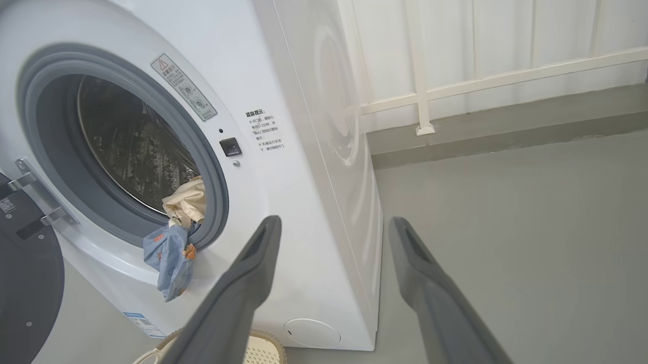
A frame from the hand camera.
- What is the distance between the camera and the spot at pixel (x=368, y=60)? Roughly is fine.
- 117 cm.
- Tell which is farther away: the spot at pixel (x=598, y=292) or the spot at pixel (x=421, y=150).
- The spot at pixel (x=421, y=150).
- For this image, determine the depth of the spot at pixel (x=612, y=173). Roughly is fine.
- 77 cm.
